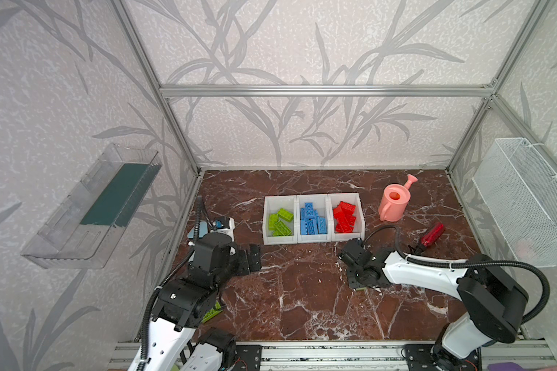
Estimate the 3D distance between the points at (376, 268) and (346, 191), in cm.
56.9
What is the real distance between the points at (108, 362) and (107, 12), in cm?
97.6
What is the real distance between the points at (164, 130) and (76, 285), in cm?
59.8
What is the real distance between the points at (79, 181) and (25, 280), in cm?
23.5
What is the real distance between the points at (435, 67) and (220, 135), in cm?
85.8
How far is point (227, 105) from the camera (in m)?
1.027
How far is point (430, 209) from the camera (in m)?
1.090
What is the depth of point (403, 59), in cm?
90.5
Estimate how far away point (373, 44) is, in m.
0.864
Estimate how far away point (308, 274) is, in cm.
91.4
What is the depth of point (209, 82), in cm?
95.5
